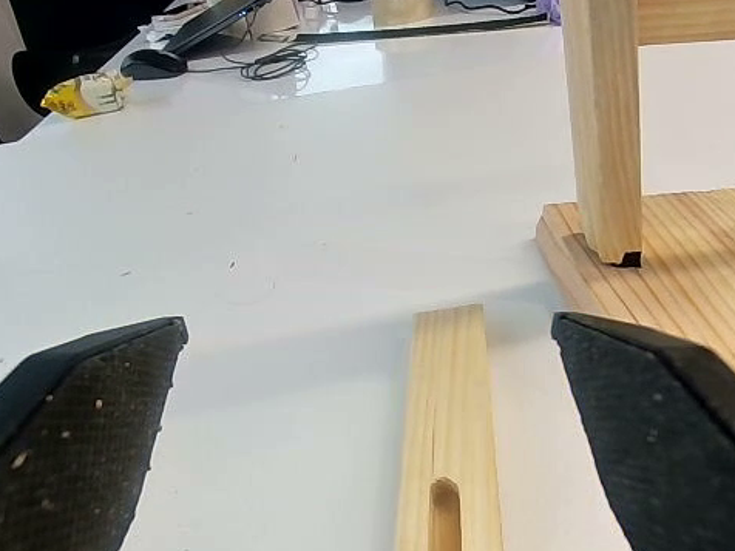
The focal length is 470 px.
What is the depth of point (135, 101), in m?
0.629
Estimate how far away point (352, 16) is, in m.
0.873
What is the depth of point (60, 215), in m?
0.393
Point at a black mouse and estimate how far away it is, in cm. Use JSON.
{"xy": [147, 64], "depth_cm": 69.9}
